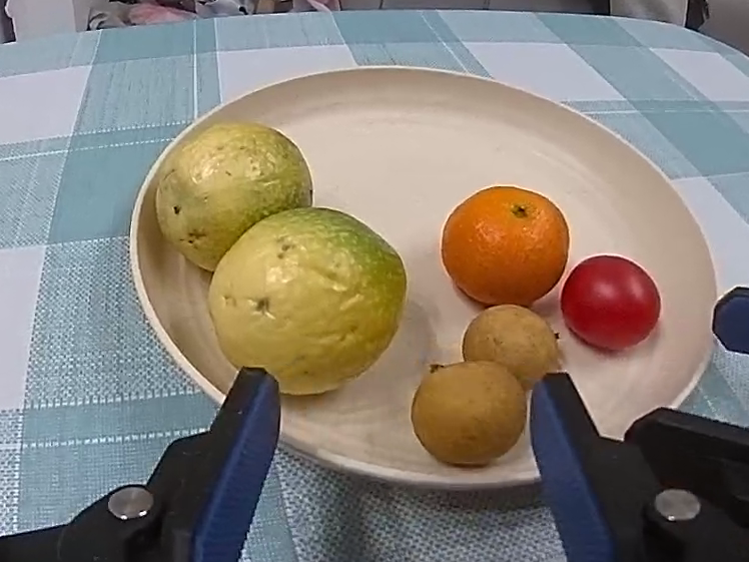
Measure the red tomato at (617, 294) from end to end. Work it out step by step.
True span: about 2.9 cm
Opposite edges: (577, 336), (642, 270)
Span in pixels = sqrt((642 - 577)^2 + (336 - 270)^2) = 93 px
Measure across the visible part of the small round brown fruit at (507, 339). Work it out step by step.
True span: about 2.7 cm
Opposite edges: (470, 323), (558, 362)
Span in pixels = sqrt((558 - 470)^2 + (362 - 323)^2) = 96 px
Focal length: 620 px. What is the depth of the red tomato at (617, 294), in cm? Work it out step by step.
Distance from the camera = focal length * true span / span in pixels = 620 * 2.9 / 93 = 19.3 cm
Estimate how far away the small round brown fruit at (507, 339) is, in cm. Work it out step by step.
Distance from the camera = focal length * true span / span in pixels = 620 * 2.7 / 96 = 17.4 cm
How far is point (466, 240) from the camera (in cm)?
18.6
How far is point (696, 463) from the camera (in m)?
0.10
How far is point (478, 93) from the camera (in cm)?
27.3
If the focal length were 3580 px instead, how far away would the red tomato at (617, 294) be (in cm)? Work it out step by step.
Distance from the camera = focal length * true span / span in pixels = 3580 * 2.9 / 93 = 111.6 cm
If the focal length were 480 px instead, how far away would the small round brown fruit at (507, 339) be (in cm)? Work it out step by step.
Distance from the camera = focal length * true span / span in pixels = 480 * 2.7 / 96 = 13.5 cm
